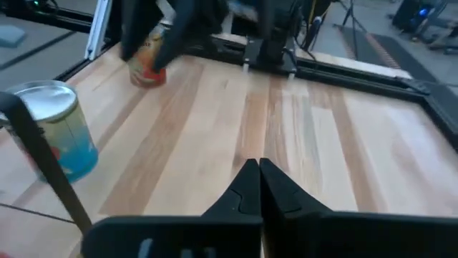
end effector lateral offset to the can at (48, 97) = Left: 19.7 centimetres.
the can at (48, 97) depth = 23.3 centimetres.
